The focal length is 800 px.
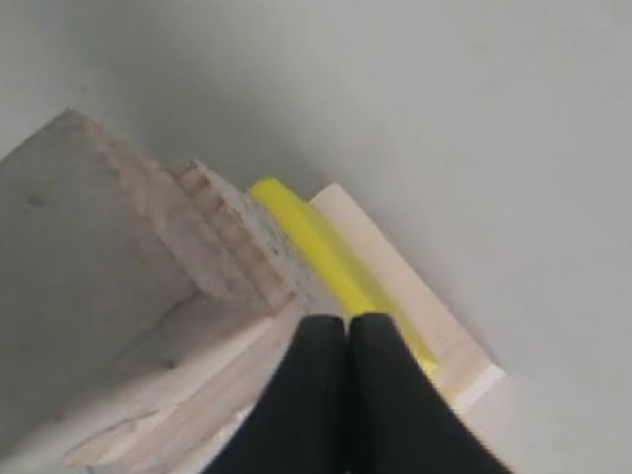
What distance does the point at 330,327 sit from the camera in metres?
0.113

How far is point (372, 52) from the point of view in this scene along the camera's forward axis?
0.362m

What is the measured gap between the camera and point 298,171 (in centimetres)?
36.1

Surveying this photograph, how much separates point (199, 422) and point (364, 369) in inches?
2.39

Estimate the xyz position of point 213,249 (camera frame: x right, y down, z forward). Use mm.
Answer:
(-18, 2, 143)

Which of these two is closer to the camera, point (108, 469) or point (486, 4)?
point (108, 469)

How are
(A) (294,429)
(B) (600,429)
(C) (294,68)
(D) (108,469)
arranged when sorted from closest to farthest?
(A) (294,429)
(D) (108,469)
(B) (600,429)
(C) (294,68)

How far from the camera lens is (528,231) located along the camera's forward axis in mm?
327

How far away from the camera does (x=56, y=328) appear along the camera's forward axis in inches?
4.65

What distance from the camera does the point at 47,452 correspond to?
12.4cm

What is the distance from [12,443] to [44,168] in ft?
0.130

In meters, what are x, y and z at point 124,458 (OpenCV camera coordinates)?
(-0.035, 0.040, 0.153)

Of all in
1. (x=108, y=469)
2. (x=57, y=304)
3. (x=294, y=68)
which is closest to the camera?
(x=57, y=304)

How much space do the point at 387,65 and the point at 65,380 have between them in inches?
10.61

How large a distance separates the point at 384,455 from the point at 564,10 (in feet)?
0.988

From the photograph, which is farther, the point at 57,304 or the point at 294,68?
the point at 294,68

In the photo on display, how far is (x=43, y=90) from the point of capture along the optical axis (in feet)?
1.350

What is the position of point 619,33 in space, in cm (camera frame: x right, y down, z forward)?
(12.9, -8.6, 33.1)

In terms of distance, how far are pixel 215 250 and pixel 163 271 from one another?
0.087 feet

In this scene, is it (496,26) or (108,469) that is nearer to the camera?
(108,469)

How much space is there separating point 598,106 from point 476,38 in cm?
6.1

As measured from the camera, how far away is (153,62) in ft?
1.297

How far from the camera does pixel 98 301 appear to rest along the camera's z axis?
0.117 metres
